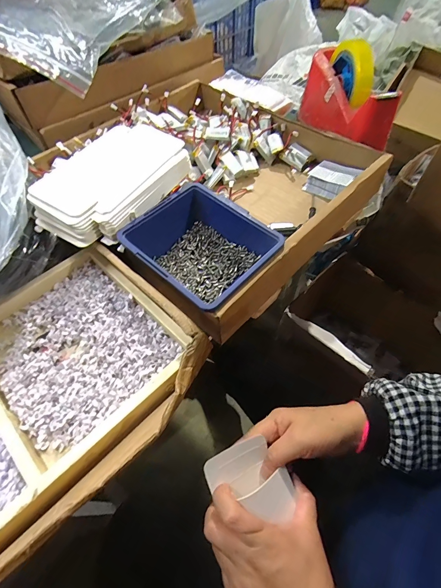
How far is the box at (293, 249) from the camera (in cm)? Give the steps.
Edge pixels: (296, 122), (213, 339)
Real span ~ 31.7 cm
Span in pixels = sqrt((296 - 213)**2 + (339 - 122)**2) = 232 px
Focal length ~ 310 px
Depth = focal length * real span / span in pixels = 310 * 31.7 / 232 = 42.4 cm
